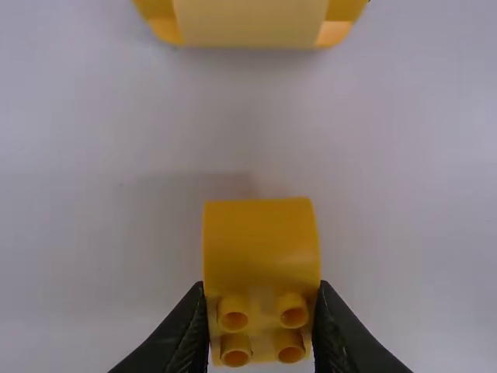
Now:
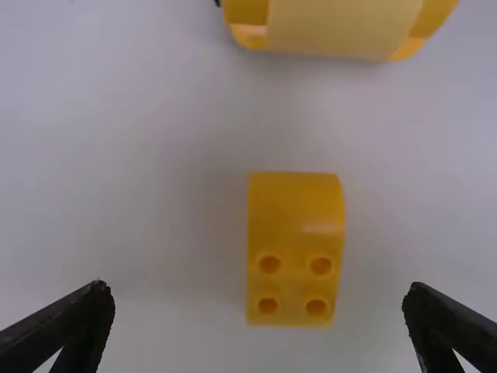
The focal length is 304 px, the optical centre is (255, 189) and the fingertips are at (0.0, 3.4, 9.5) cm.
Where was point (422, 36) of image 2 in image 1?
[347, 19]
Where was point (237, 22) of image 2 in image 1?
[154, 18]
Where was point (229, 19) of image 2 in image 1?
[145, 15]
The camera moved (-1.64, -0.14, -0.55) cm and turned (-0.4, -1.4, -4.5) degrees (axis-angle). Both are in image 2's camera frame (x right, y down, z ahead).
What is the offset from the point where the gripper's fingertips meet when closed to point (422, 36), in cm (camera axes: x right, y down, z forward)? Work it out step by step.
Same point in image 1: (347, 19)
Lens distortion: small
Without the rotation = (347, 19) rotated by (0.4, 1.4, 4.5) degrees = (369, 23)
Shift in x = 369 - 422 = -53 px
Pixels from centre = 369 - 255 = 114 px
Depth = (focal length * move right - pixels from centre * move ahead) / shift = (304 * (-1.64) - 114 * (-0.55)) / (-53) = (-498.56 - (-62.7)) / (-53) = -435.86 / (-53) = 8.2 cm
Right of the camera = (x - centre x) * depth / focal length = (422 - 255) * 8.2 / 304 = 4.5 cm
Down from the camera = (y - centre y) * depth / focal length = (36 - 189) * 8.2 / 304 = -4.1 cm
From the fingertips = (right, down, depth) - fingertips = (4.5, -4.1, 8.2) - (0.0, 3.4, 9.5) = (4.5, -7.5, -1.3) cm
Between the fingers? no
